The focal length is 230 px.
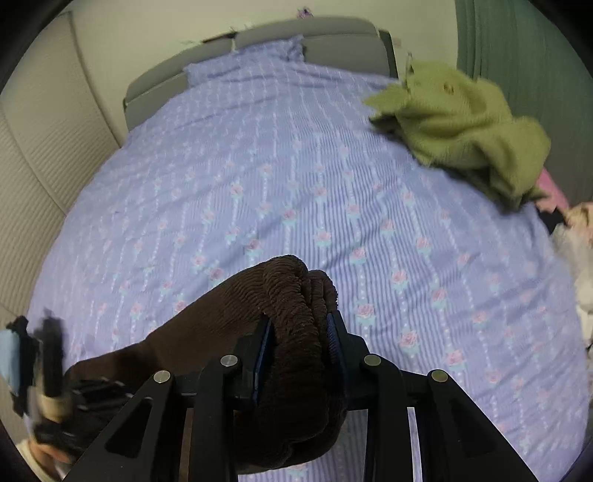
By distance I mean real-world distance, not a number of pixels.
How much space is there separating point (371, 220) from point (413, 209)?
0.244 feet

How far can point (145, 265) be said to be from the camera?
0.338m

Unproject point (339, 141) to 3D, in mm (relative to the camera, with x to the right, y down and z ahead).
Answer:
(91, -253, 462)

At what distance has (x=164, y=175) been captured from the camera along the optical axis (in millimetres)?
498

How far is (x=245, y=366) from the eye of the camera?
74mm

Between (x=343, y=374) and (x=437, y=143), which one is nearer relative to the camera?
(x=343, y=374)

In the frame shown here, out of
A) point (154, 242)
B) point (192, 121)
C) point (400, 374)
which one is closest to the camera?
point (400, 374)

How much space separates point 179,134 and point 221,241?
25.25 inches

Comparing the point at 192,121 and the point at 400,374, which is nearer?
the point at 400,374

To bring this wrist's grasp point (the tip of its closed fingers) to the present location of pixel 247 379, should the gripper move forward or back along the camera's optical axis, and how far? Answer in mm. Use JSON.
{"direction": "back", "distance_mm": 61}

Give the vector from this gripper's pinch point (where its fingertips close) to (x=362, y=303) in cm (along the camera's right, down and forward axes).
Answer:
(7.3, 2.1, 12.8)

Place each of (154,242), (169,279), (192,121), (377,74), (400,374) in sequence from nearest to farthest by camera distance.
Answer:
1. (400,374)
2. (169,279)
3. (154,242)
4. (192,121)
5. (377,74)

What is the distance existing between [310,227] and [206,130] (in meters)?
0.589

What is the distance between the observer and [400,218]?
1.039ft

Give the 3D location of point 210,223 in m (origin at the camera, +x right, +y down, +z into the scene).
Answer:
(-0.150, -0.054, 0.367)

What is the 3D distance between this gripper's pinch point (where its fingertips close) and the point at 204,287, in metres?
0.216

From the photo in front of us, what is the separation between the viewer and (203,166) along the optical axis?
471 millimetres

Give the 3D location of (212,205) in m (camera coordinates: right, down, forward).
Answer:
(-0.154, -0.088, 0.386)

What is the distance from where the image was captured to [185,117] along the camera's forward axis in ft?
2.484

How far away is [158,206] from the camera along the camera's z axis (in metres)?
0.419

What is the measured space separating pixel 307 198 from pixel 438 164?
11.30 inches

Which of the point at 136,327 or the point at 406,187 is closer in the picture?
the point at 136,327

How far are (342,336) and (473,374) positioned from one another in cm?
23.0

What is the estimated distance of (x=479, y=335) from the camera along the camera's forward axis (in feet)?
0.660

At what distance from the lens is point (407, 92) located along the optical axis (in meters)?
0.348

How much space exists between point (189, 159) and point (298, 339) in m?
0.580

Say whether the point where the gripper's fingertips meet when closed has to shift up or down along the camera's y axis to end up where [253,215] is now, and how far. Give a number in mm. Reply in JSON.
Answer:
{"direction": "up", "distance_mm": 100}
